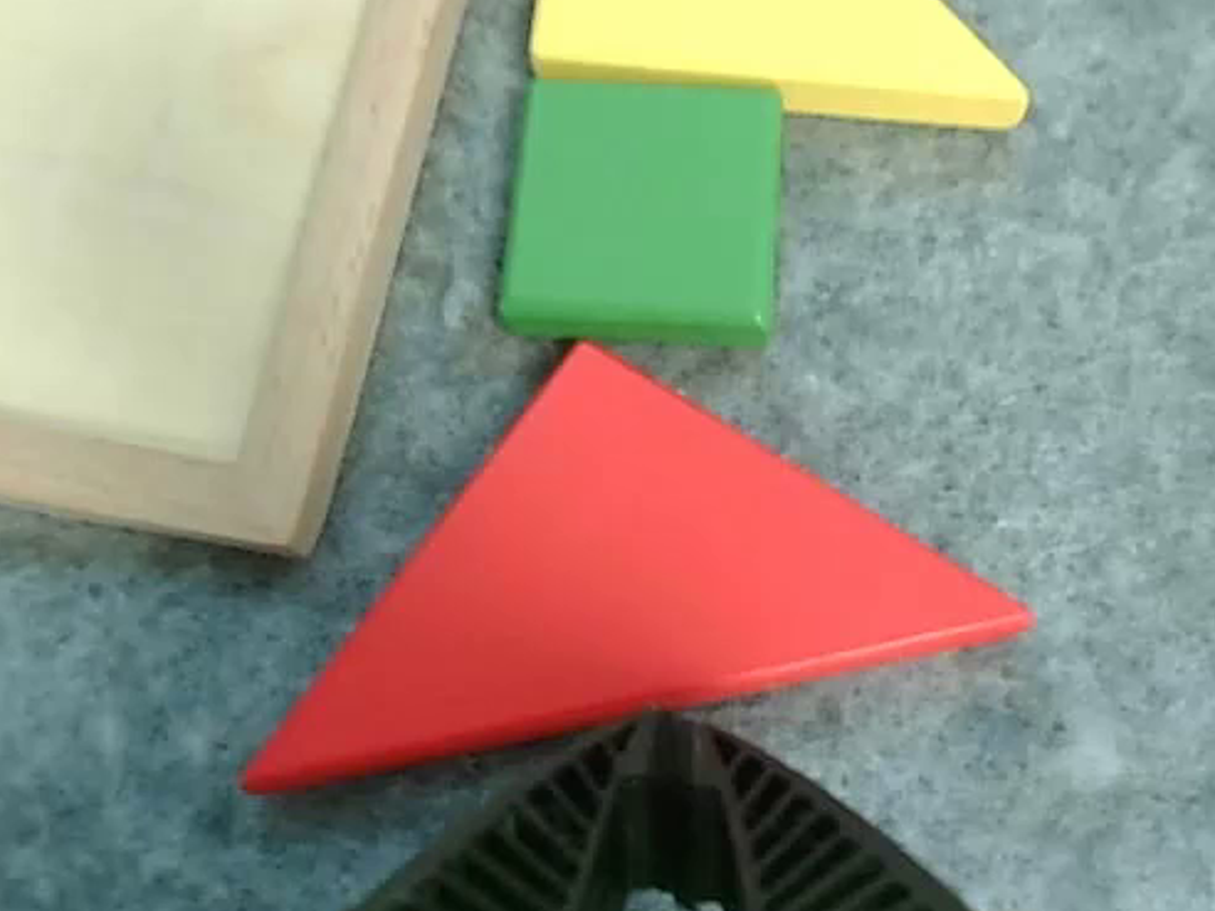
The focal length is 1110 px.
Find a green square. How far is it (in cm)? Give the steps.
Position in the image: (648, 198)
Opposite edges: (516, 206), (777, 218)
Apparent size = √((777 - 516)² + (218 - 206)²) = 261 px
Real size ≈ 3.4 cm
Distance from the camera = focal length × real size / apparent size = 1110 × 3.4 / 261 = 14.5 cm
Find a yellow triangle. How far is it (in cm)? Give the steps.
Position in the image: (828, 20)
Opposite edges: (537, 2), (975, 38)
Apparent size = √((975 - 537)² + (38 - 2)²) = 439 px
Real size ≈ 5.9 cm
Distance from the camera = focal length × real size / apparent size = 1110 × 5.9 / 439 = 14.9 cm
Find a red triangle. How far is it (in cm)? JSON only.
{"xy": [635, 559], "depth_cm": 13.2}
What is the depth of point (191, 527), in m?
0.133
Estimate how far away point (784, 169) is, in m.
0.154
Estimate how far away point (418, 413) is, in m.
0.145
